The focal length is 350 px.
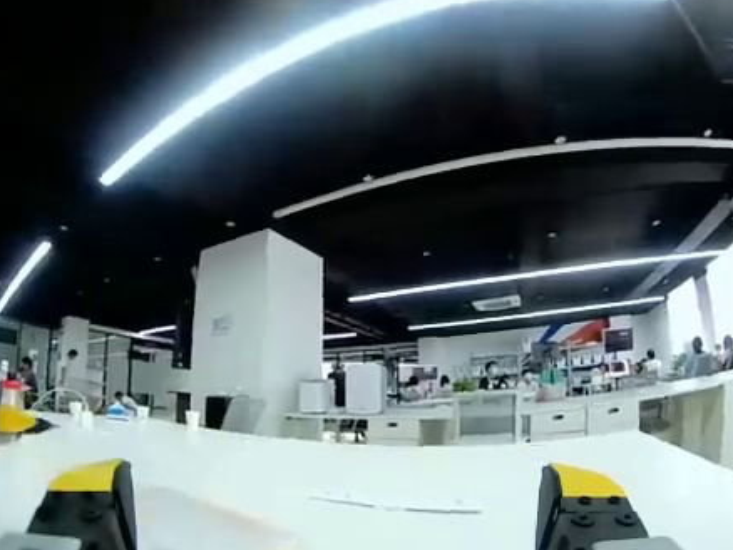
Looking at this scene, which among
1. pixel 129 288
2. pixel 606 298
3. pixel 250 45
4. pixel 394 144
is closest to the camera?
pixel 250 45

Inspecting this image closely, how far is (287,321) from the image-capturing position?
3.432 meters

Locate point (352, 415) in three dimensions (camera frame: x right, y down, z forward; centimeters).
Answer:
(-9.6, 105.3, 250.8)

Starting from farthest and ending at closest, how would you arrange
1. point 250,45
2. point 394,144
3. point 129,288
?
1. point 129,288
2. point 394,144
3. point 250,45

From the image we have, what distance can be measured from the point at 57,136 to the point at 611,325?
26.488ft

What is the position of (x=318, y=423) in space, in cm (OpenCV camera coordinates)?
(-42.6, 136.2, 301.6)

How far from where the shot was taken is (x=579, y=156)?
2575 millimetres

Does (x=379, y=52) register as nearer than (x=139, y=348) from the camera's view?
Yes

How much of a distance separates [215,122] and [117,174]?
89.9 cm

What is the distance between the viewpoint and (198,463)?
2.322 ft

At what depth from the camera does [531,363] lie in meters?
5.254

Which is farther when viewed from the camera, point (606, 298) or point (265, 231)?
point (606, 298)

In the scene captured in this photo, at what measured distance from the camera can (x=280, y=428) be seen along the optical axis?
9.610 feet

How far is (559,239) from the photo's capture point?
3.945 meters

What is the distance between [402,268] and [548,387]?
2615 millimetres

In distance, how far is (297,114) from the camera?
2.270 metres

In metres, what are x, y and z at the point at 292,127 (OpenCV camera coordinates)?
(-0.519, -1.091, 2.391)

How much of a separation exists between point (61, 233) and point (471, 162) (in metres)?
4.386

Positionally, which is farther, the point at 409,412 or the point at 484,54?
the point at 409,412

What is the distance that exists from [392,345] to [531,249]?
99.08 inches

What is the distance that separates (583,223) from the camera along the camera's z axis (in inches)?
139.11

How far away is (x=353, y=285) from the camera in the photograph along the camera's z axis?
206.11 inches

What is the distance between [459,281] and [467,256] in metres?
0.691
